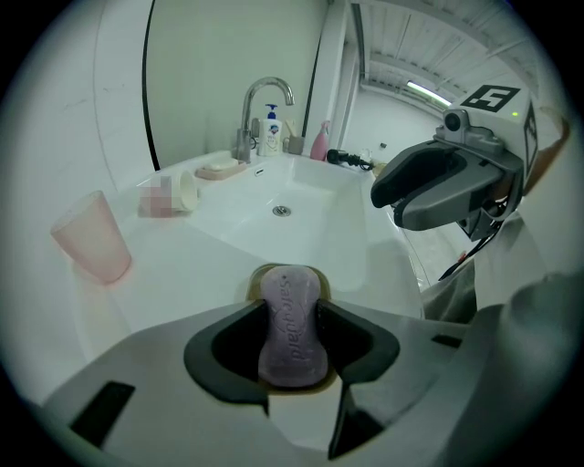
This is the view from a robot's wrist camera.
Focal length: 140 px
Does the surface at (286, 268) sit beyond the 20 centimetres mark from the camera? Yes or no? No
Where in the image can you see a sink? (183, 265)
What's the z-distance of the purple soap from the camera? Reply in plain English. The purple soap sits about 7.9 centimetres away.
